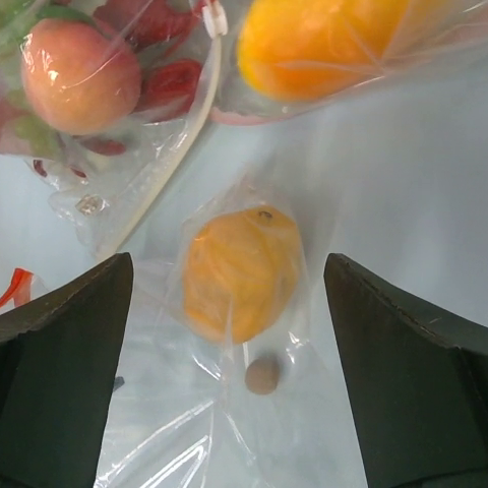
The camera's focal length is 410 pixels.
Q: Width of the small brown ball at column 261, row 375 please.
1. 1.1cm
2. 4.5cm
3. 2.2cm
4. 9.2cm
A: 3.
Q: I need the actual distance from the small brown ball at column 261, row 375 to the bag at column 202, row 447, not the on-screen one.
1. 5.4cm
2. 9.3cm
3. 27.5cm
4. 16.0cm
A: 2.
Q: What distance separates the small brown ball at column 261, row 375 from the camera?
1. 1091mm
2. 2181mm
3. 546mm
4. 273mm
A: 4.
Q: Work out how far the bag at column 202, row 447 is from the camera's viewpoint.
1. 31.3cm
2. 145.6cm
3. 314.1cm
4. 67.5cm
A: 1.
